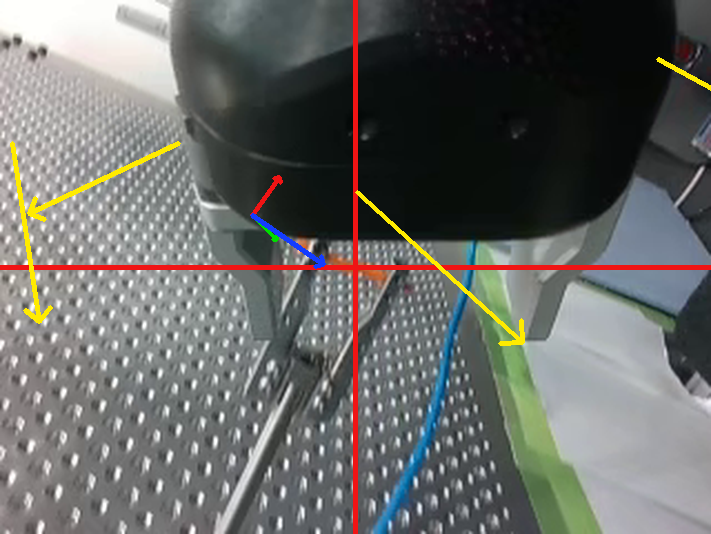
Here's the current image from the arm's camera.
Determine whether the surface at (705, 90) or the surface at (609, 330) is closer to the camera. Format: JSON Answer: {"estimate": "surface at (609, 330)"}
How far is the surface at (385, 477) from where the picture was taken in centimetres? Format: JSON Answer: {"estimate_cm": 39}
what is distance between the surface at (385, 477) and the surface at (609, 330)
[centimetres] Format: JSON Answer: {"estimate_cm": 51}
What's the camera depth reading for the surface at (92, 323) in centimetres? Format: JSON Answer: {"estimate_cm": 40}
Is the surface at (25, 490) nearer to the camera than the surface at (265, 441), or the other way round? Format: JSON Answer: {"estimate": "surface at (265, 441)"}
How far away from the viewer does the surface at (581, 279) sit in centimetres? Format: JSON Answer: {"estimate_cm": 93}
